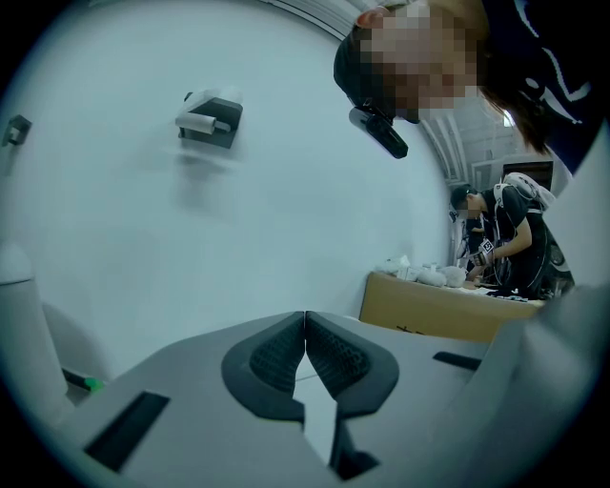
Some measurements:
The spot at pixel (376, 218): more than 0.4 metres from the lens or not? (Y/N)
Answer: Y
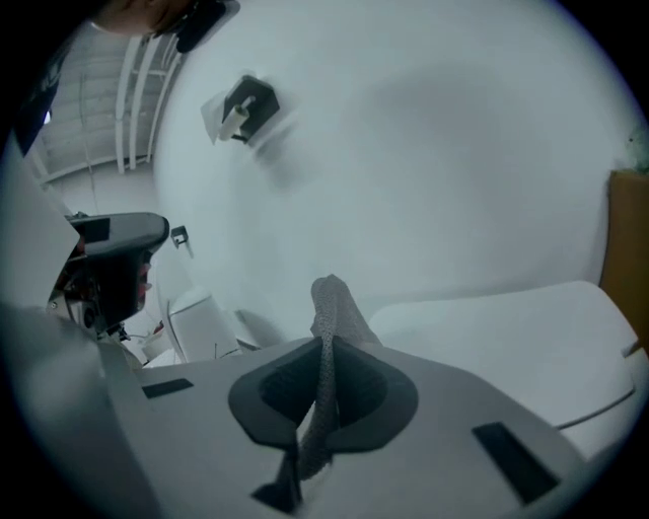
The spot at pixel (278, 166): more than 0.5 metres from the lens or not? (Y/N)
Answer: N
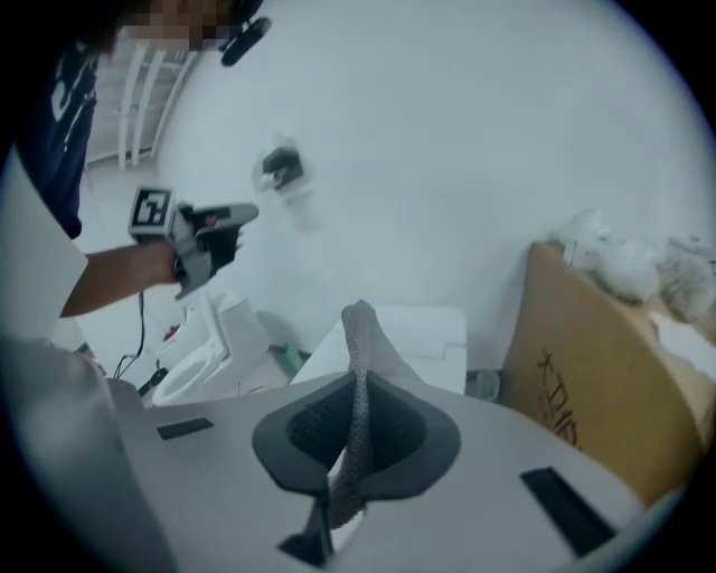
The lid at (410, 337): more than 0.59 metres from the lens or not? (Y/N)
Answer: N
